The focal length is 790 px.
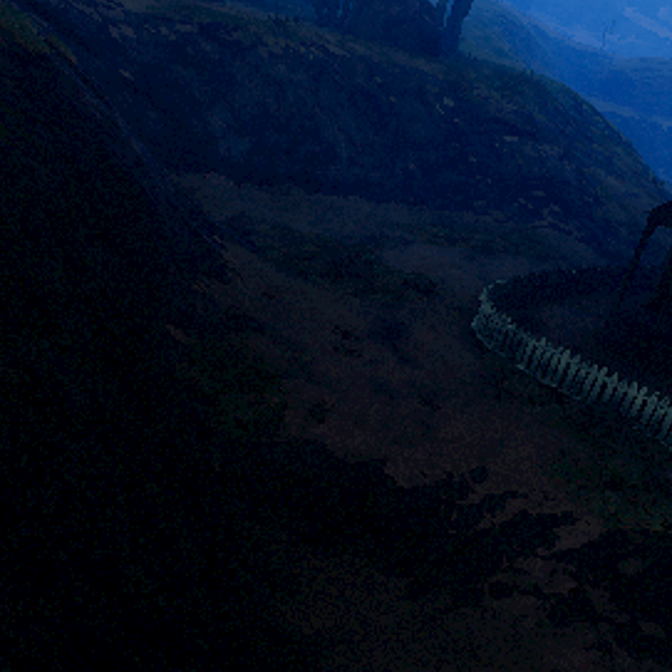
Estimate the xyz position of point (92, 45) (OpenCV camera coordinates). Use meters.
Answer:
(-8.83, -10.12, 30.79)

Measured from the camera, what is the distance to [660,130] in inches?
3143

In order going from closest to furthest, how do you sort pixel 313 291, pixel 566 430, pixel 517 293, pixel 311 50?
pixel 566 430 → pixel 313 291 → pixel 517 293 → pixel 311 50

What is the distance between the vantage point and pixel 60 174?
15.4 meters

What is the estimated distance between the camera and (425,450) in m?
15.4

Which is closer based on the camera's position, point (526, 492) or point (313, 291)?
point (526, 492)

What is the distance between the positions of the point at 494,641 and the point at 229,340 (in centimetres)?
813

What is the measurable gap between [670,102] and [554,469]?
256ft

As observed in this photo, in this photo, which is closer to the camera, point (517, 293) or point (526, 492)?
point (526, 492)

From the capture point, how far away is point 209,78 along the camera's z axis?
109 ft

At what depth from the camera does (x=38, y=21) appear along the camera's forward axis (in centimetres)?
2906

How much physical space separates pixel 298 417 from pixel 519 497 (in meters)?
4.50

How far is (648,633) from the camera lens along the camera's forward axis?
13.2 meters

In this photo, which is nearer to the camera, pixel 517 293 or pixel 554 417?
pixel 554 417

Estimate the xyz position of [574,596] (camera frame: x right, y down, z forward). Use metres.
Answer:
(4.15, 4.58, 13.36)

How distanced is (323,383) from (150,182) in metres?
7.02

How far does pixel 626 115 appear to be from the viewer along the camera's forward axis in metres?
78.5

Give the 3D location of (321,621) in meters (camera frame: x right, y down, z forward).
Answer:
(-0.25, 4.72, 12.46)

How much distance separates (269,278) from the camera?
21.5m

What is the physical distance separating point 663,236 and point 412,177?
1280cm

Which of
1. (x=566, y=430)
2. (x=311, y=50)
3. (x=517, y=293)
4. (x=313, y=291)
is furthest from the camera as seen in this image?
(x=311, y=50)

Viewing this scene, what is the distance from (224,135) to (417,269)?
1040cm

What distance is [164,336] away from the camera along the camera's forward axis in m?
15.4
